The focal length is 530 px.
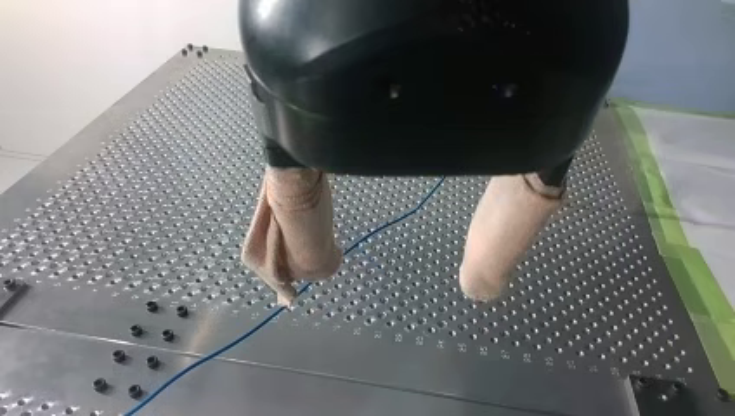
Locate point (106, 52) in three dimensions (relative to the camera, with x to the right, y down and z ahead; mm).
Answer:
(-784, -504, 1554)

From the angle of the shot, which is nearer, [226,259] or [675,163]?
[226,259]

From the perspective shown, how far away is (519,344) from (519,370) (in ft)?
0.104

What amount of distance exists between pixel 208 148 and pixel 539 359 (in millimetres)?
527

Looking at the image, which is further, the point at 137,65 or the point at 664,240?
the point at 137,65

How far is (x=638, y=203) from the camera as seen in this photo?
71.5 centimetres

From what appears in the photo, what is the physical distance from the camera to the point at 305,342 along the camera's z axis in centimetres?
49.3

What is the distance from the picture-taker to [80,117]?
172.6 cm

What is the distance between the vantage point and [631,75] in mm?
1056

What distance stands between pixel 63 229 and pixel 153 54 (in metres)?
1.082

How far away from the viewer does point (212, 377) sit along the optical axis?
45.6cm

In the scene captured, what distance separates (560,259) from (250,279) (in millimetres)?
352

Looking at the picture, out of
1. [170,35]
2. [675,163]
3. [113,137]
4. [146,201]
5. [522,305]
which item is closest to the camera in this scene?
[522,305]

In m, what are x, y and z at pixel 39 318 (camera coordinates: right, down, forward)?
(-0.313, 0.088, 0.494)

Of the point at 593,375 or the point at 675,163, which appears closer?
the point at 593,375

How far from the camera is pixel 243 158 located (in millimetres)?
738

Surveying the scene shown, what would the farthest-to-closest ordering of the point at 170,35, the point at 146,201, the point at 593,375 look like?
the point at 170,35, the point at 146,201, the point at 593,375

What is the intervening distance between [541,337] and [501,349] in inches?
1.81

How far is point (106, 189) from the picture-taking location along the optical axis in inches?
26.10

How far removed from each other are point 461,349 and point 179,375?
25.5 centimetres

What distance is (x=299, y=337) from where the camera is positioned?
498 mm

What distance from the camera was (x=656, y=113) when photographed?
954 mm

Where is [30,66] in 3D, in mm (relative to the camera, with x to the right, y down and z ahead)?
(-1072, -493, 1647)
